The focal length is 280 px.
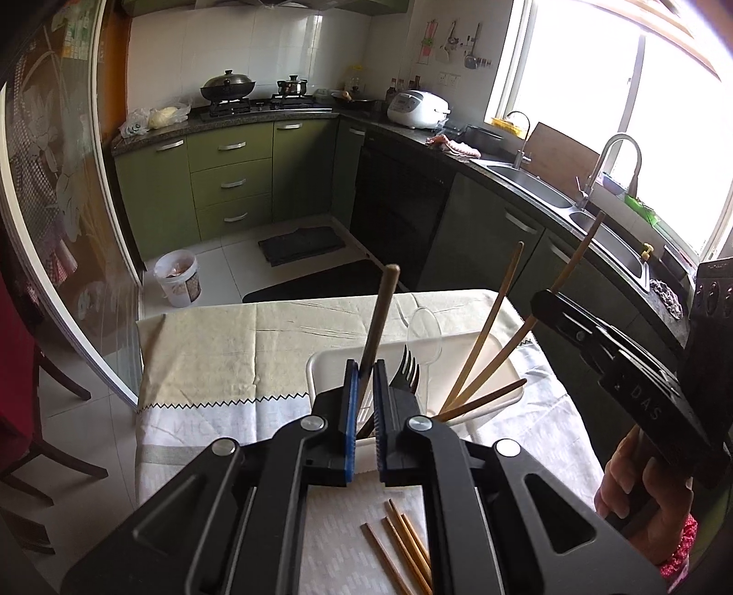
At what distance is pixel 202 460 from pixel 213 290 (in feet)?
4.892

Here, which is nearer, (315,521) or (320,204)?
(315,521)

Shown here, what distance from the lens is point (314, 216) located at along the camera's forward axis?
1.851 meters

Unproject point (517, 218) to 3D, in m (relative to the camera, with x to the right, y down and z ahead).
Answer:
(0.501, -0.268, 0.794)

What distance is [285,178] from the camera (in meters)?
1.508

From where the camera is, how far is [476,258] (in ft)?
3.299

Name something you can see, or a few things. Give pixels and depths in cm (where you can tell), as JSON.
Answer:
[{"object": "white tablecloth", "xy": [205, 348], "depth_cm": 32.8}, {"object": "dark wooden chopstick", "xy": [380, 321]}, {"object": "sink", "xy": [540, 192]}, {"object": "black fork", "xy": [405, 375], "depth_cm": 18.5}, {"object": "white utensil bin", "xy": [498, 361]}, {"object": "clear spoon", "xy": [423, 330]}]

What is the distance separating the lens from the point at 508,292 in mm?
923

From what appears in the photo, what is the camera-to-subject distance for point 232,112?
1178 millimetres

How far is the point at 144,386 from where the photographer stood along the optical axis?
27.1 cm

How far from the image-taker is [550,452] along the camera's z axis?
0.920 ft

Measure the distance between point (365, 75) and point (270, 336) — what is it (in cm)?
214.4

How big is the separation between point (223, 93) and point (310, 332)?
1.500 metres

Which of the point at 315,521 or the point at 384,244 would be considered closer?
the point at 315,521

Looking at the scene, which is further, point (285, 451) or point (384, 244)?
point (384, 244)

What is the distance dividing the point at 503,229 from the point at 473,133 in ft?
2.185

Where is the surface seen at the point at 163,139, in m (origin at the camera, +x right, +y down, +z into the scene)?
(-0.959, -0.771, 0.928)

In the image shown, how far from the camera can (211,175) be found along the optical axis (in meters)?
1.229
